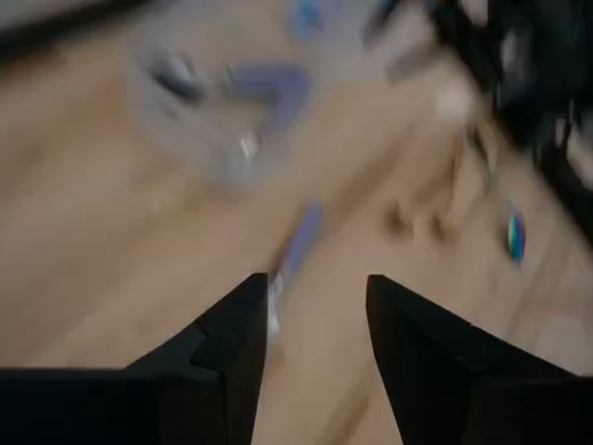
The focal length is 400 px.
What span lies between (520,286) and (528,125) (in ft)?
0.82

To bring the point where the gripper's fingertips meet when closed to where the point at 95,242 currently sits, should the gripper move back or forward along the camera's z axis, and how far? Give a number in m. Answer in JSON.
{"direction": "forward", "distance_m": 0.177}

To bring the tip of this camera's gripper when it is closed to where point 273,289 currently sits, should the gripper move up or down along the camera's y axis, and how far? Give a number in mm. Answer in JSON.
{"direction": "down", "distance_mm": 38}

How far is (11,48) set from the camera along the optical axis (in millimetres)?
285

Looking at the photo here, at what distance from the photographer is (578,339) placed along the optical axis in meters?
0.58

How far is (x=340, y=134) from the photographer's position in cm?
44.1

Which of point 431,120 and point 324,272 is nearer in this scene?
point 324,272

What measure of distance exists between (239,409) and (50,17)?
0.35 meters

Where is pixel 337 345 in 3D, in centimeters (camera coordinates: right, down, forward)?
(3.8, 11.4, 36.9)

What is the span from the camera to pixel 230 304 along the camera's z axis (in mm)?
83

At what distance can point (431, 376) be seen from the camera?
7.1 cm

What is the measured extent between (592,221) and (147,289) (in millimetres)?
686

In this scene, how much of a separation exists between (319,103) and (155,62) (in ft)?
0.57

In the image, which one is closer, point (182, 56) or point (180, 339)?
point (180, 339)

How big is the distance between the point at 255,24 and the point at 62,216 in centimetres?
27.6

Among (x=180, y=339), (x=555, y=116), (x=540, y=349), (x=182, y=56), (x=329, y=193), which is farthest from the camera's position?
(x=555, y=116)

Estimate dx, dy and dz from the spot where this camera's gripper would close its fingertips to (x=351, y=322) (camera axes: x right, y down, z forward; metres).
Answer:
(0.045, 0.075, 0.275)

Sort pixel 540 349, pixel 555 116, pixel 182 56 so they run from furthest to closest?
pixel 555 116 > pixel 540 349 > pixel 182 56

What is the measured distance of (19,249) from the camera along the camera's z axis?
10.28 inches

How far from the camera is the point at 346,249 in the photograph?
40.4 cm

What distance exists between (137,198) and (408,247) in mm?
289

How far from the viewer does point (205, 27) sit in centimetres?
38.4

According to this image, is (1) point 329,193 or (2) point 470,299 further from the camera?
(2) point 470,299

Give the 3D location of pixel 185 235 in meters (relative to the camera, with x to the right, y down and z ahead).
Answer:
(-0.090, 0.011, 0.322)

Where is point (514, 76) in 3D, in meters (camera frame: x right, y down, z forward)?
(0.327, -0.220, 0.606)

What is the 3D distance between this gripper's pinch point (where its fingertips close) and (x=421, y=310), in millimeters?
33

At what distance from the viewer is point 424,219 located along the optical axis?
0.47 m
